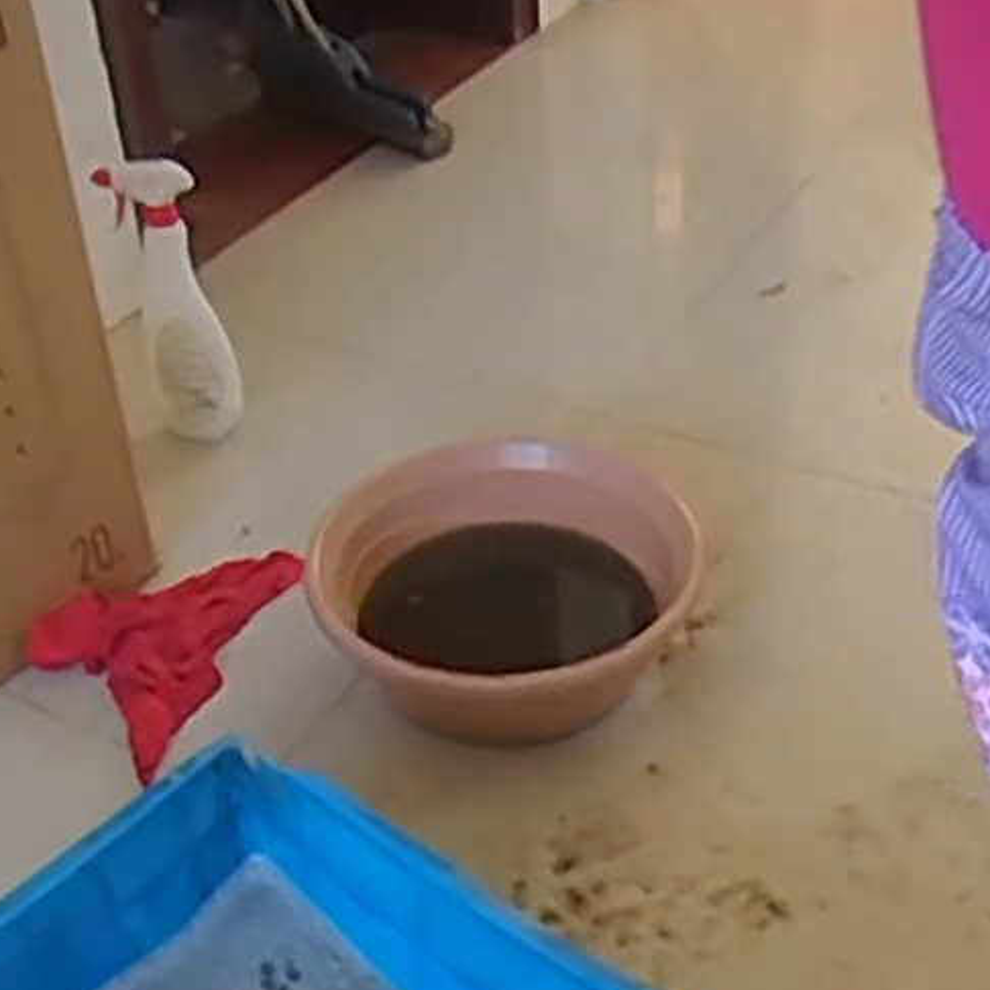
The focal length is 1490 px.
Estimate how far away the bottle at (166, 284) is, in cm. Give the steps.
Opposite edges: (136, 159), (223, 439)
Physical size ≈ 29.6 cm
Size in pixels = √((223 − 136)² + (439 − 159)²) = 293 px
Depth = focal length × physical size / size in pixels = 1490 × 29.6 / 293 = 150.5 cm
